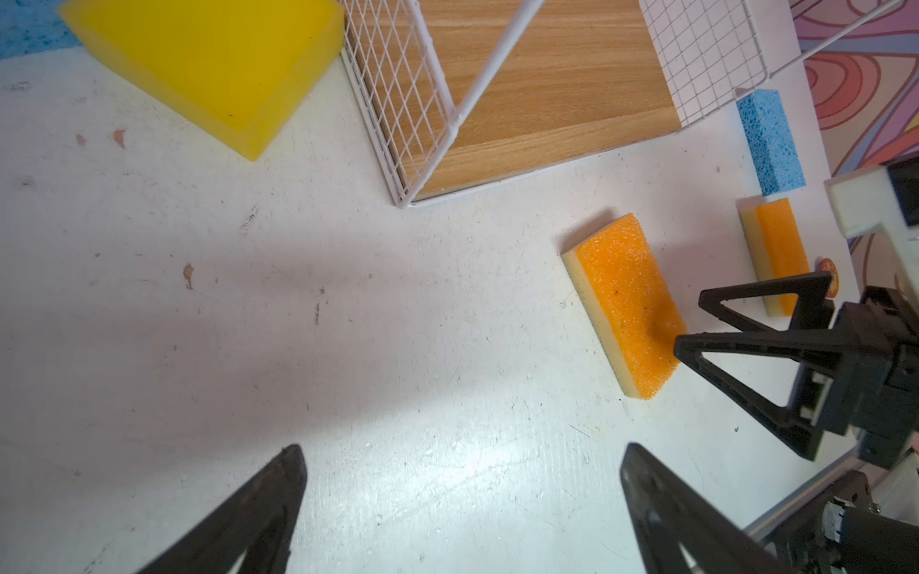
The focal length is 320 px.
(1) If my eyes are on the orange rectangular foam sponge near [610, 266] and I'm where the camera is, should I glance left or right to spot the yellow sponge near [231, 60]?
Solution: left
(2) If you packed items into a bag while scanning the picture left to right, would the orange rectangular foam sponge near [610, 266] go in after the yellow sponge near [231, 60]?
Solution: yes
